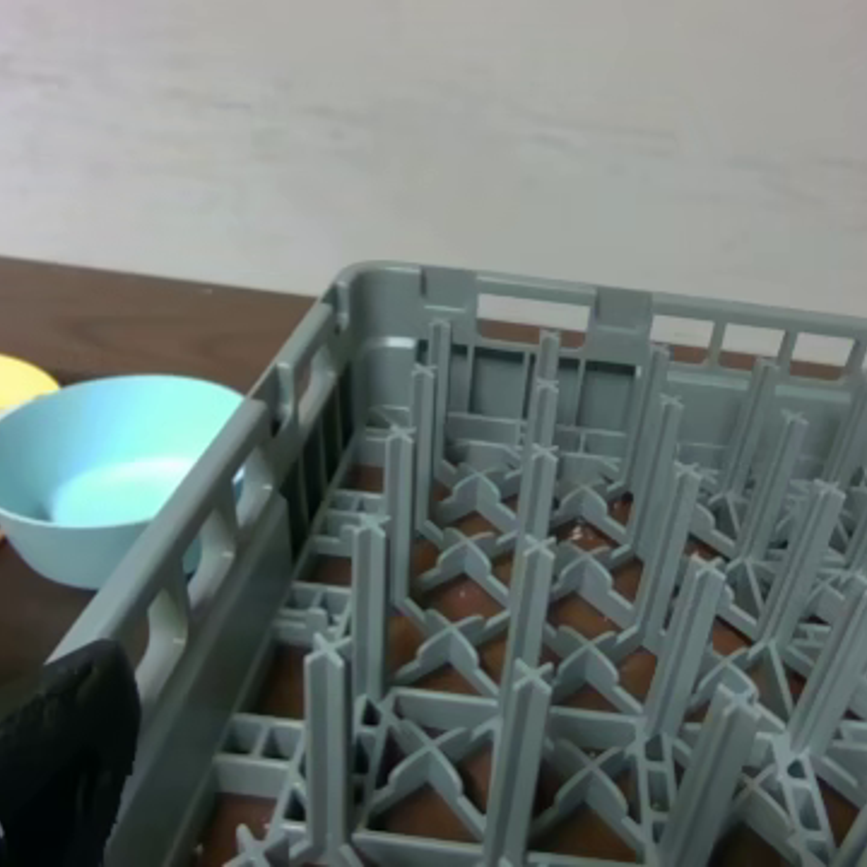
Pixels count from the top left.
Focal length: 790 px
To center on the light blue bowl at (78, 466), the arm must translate left.
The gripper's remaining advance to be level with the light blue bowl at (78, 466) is 254 mm.
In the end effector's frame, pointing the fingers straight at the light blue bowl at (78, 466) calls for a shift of 207 mm to the left and 97 mm down.
